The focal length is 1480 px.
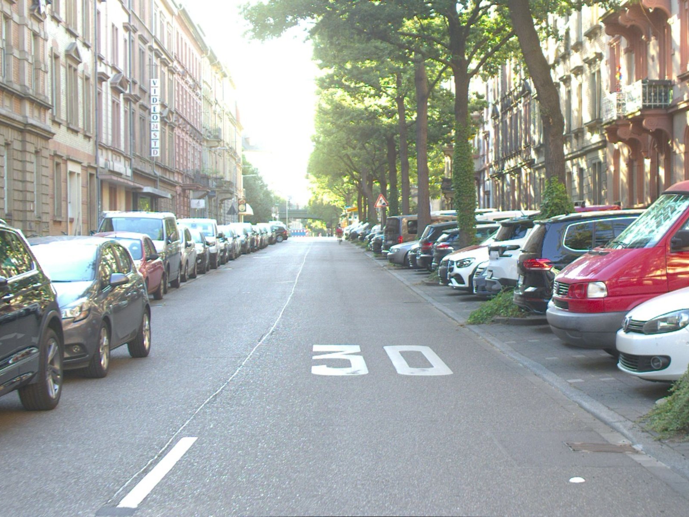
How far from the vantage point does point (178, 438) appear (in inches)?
436

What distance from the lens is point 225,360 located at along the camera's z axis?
17484mm

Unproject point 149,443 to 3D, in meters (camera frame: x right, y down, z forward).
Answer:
(-1.42, 1.34, 10.76)

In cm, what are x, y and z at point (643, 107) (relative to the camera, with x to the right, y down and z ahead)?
(931, -466, 4581)

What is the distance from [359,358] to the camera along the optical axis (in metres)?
17.6

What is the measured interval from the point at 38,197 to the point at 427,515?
3901 cm

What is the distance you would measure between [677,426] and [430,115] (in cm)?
5315

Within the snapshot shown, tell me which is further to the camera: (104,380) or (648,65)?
(648,65)

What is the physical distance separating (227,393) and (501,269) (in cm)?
1226

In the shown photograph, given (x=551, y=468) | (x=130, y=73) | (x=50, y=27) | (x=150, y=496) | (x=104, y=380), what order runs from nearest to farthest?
(x=150, y=496) < (x=551, y=468) < (x=104, y=380) < (x=50, y=27) < (x=130, y=73)

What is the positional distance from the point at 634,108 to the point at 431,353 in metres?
33.8

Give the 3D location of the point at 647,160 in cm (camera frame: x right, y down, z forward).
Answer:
(1035, -332, 5028)

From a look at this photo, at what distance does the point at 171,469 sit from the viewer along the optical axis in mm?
9663

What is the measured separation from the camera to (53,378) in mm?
12486

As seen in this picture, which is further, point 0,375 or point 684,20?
point 684,20

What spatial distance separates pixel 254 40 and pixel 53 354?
918 inches

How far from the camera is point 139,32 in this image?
70.4 meters

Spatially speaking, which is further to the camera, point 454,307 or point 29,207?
point 29,207

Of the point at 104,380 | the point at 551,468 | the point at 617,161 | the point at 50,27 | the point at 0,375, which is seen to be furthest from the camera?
the point at 617,161

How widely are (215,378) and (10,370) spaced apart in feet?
15.1

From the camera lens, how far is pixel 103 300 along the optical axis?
1537 centimetres

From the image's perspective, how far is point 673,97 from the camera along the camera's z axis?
44190 mm

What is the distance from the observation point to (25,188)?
44.5m
